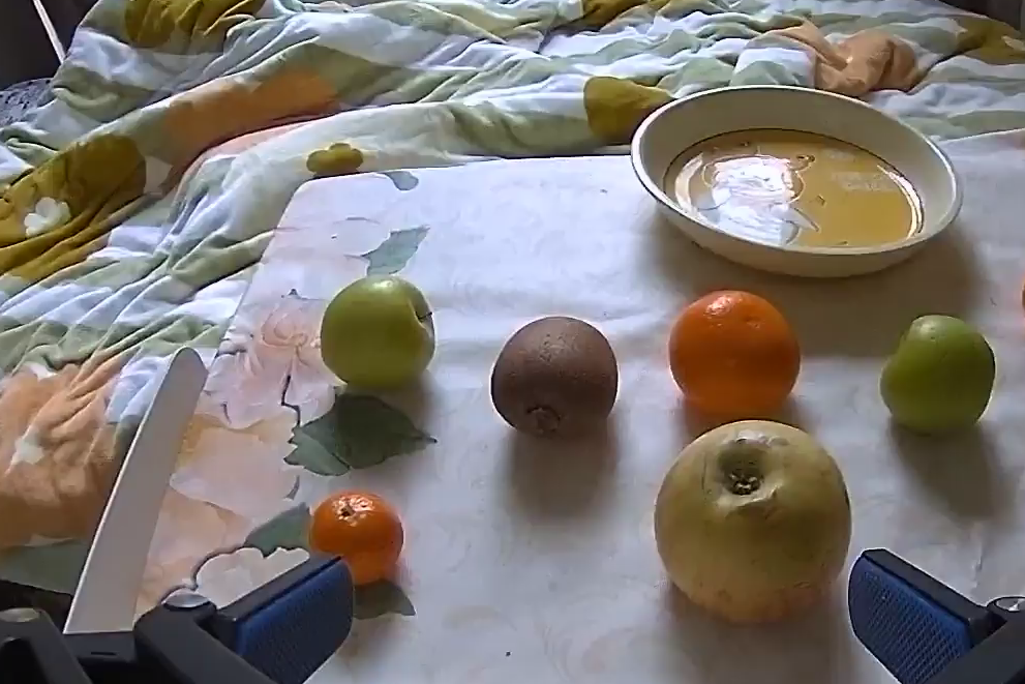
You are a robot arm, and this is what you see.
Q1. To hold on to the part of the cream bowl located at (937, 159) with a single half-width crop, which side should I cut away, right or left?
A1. left

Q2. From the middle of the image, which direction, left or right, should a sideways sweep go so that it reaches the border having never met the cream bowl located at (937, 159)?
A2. left

